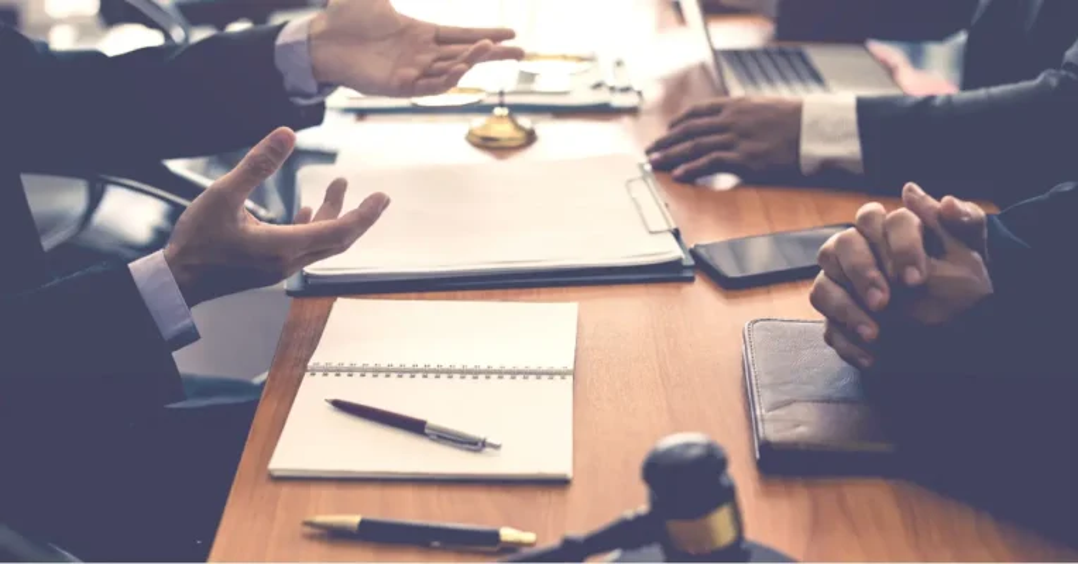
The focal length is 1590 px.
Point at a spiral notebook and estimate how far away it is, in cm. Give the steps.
Position in the image: (436, 387)
Opposite edges: (289, 412), (572, 375)
Size in pixels = sqrt((572 - 289)^2 + (412 - 375)^2) = 285 px
Real size ≈ 18.8 cm
Depth = focal length * real size / size in pixels = 1590 * 18.8 / 285 = 104.9 cm
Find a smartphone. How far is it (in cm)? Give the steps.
Position in the image: (764, 257)
Opposite edges: (700, 268), (851, 226)
Size in pixels = sqrt((851 - 700)^2 + (268 - 226)^2) = 157 px
Real size ≈ 11.9 cm
Depth = focal length * real size / size in pixels = 1590 * 11.9 / 157 = 120.5 cm
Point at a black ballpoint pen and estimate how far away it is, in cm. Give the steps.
Position in the image: (419, 532)
Opposite edges: (304, 523), (535, 540)
Size in pixels = sqrt((535 - 304)^2 + (540 - 523)^2) = 232 px
Real size ≈ 13.5 cm
Depth = focal length * real size / size in pixels = 1590 * 13.5 / 232 = 92.5 cm
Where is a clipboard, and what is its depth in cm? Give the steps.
Position in the image: (534, 278)
Opposite edges: (291, 295), (680, 238)
Size in pixels = sqrt((680 - 291)^2 + (295 - 238)^2) = 393 px
Real size ≈ 29.3 cm
Depth = focal length * real size / size in pixels = 1590 * 29.3 / 393 = 118.5 cm
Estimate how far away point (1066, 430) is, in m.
0.955
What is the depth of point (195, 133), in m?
1.413
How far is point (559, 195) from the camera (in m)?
1.293
